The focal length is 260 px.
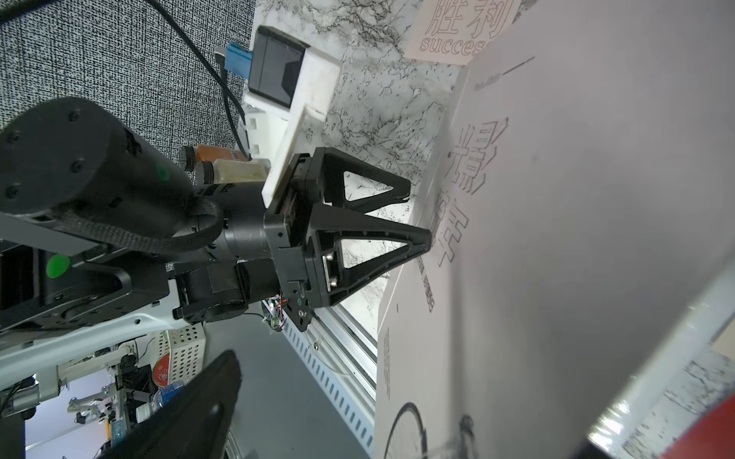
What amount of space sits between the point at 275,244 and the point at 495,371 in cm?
12.2

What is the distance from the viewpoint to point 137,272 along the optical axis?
18.7cm

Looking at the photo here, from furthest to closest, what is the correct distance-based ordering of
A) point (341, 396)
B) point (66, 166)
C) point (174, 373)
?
point (174, 373), point (341, 396), point (66, 166)

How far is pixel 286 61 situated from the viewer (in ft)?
0.45

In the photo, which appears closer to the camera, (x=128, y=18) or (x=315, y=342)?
(x=315, y=342)

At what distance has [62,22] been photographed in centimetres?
38.3

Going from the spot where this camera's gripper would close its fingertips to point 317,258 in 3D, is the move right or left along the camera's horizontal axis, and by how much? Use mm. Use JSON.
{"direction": "left", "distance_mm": 25}

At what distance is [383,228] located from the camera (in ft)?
0.53

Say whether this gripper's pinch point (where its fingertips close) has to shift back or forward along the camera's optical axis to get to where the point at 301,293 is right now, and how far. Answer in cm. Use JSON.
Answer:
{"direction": "forward", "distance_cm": 7.5}

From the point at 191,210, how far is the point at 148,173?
0.03m

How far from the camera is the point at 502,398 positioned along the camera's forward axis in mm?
79

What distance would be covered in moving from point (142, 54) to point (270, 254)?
0.51m

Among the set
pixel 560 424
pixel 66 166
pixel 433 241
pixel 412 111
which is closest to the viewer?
pixel 560 424

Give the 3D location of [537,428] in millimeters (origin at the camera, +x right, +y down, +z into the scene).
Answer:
(45, 48, 64)

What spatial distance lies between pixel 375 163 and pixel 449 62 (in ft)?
0.38

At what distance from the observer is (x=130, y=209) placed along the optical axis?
122mm

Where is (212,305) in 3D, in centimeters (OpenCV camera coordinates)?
(-18.5, 9.8, 32.6)

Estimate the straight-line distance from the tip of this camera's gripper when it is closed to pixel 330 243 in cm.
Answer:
7.4

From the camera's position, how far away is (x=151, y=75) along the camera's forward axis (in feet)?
1.55

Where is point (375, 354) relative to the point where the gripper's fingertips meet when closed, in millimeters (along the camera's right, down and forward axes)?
(21, 100, 218)

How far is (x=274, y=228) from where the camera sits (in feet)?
0.49

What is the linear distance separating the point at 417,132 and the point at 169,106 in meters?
0.52

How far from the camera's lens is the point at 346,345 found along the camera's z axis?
347mm

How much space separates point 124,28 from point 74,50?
0.260 ft

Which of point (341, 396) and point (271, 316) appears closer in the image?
point (341, 396)

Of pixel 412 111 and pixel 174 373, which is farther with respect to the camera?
pixel 174 373

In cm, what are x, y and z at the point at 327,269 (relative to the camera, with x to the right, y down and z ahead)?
(-1.9, 2.7, 16.1)
